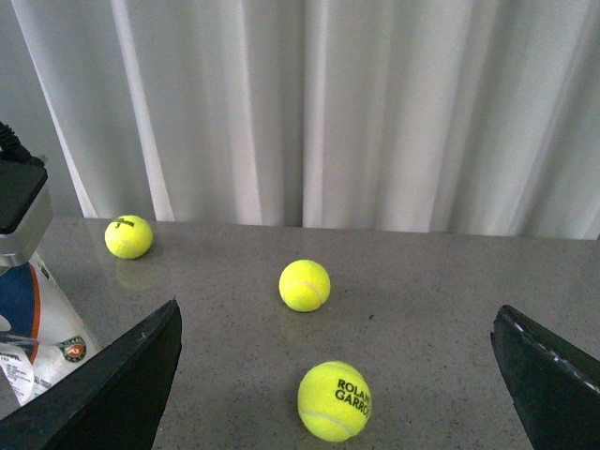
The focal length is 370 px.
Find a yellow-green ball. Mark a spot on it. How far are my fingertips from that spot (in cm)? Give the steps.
Where the fingertips would meet: at (329, 313), depth: about 10.0 cm
Yellow-green ball: at (334, 394), depth: about 32.3 cm
Ahead = object depth - fingertip depth = 32.3 - 10.0 = 22.3 cm
Right of the fingertips: about 2.1 cm
Down from the fingertips: about 12.1 cm
Distance = sqrt(ahead^2 + right^2 + down^2) = sqrt(22.3^2 + 2.1^2 + 12.1^2) = 25.5 cm
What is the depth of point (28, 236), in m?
0.215
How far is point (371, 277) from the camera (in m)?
0.564
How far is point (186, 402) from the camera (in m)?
0.380
